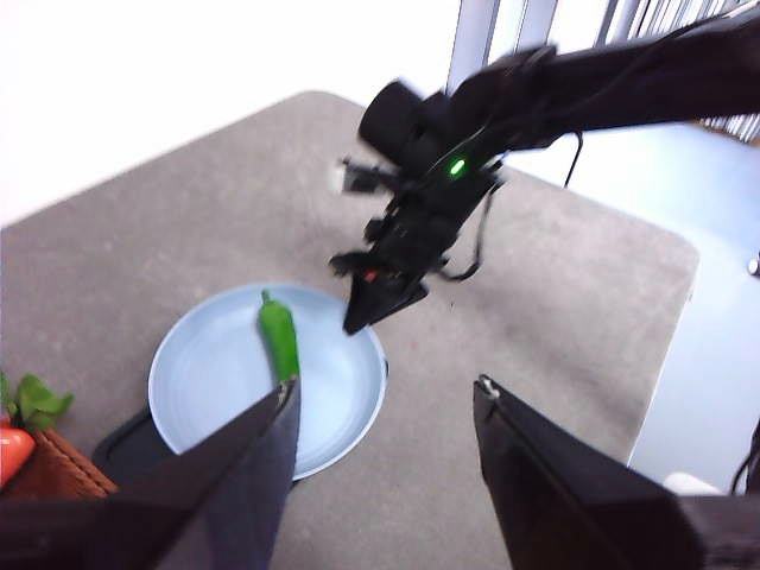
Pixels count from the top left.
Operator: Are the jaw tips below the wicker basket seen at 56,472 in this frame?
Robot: No
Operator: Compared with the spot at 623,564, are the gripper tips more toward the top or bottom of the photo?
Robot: Top
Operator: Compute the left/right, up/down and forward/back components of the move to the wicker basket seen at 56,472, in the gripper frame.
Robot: Left by 0.265 m, then down by 0.219 m, then forward by 0.237 m
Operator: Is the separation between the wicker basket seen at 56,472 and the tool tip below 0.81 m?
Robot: Yes
